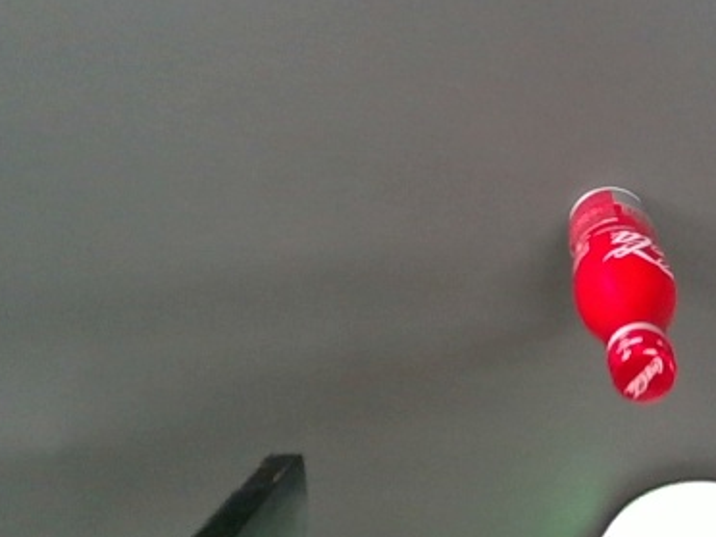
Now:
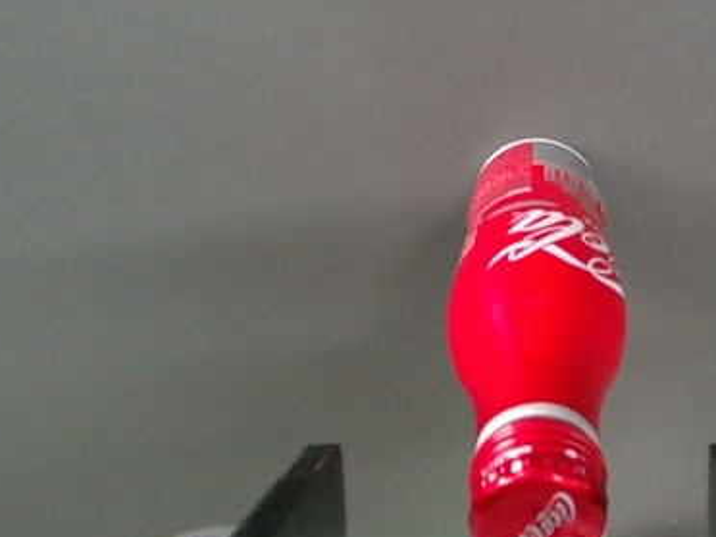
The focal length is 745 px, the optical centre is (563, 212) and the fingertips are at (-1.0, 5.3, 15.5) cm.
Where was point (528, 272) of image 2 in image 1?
[625, 266]
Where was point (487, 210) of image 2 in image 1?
[591, 231]
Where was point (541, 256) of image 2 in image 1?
[632, 256]
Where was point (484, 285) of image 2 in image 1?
[600, 272]
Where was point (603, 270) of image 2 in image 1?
[666, 267]
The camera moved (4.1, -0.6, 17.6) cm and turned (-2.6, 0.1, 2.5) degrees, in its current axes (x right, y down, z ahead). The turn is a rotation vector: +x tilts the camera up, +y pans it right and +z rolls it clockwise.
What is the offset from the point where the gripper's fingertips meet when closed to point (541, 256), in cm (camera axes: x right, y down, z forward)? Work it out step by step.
Match in image 1: (632, 256)
Lens distortion: small
Without the rotation = (632, 256) rotated by (2.6, -0.1, -2.5) degrees = (632, 219)
Disparity in x = 632 - 541 = 91 px
Pixels from centre = 632 - 563 = 69 px
Depth = (focal length * move right - pixels from centre * move ahead) / disparity = (745 * 4.1 - 69 * 17.6) / 91 = (3054.5 - 1214.4) / 91 = 1840.1 / 91 = 20.2 cm
Right of the camera = (x - centre x) * depth / focal length = (541 - 563) * 20.2 / 745 = -0.6 cm
Down from the camera = (y - centre y) * depth / focal length = (256 - 212) * 20.2 / 745 = 1.2 cm
From the fingertips = (right, down, depth) - fingertips = (-0.6, 1.2, 20.2) - (-1.0, 5.3, 15.5) = (0.4, -4.1, 4.7) cm
Would closing now pinch that exact spot? no
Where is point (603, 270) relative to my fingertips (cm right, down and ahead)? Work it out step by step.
Match in image 1: (666, 267)
Lens distortion: small
Without the rotation = (666, 267) rotated by (2.6, -0.1, -2.5) degrees = (666, 229)
Disparity in x = 666 - 603 = 63 px
Pixels from centre = 666 - 563 = 103 px
Depth = (focal length * move right - pixels from centre * move ahead) / disparity = (745 * 4.1 - 103 * 17.6) / 63 = (3054.5 - 1812.8) / 63 = 1241.7 / 63 = 19.7 cm
Right of the camera = (x - centre x) * depth / focal length = (603 - 563) * 19.7 / 745 = 1.1 cm
Down from the camera = (y - centre y) * depth / focal length = (270 - 212) * 19.7 / 745 = 1.5 cm
From the fingertips = (right, down, depth) - fingertips = (1.1, 1.5, 19.7) - (-1.0, 5.3, 15.5) = (2.1, -3.8, 4.2) cm
Would closing now pinch that exact spot? no
